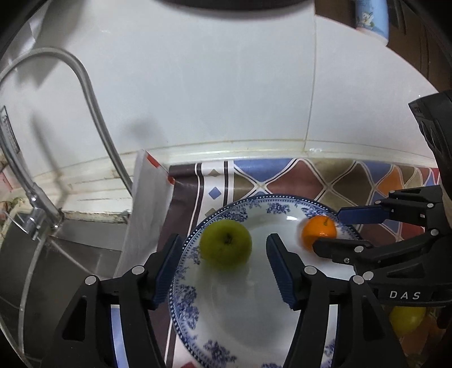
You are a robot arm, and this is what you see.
- In this image, is the yellow-green fruit at column 225, row 242 narrower than 3.9 inches?
- yep
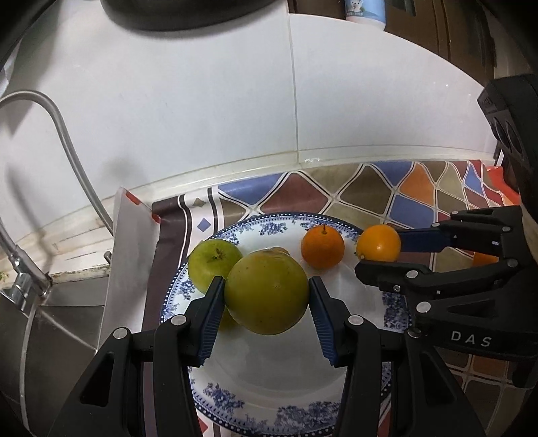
- In this image, is the big yellow-green fruit at column 266, row 290 narrower than 1 inch?
- nope
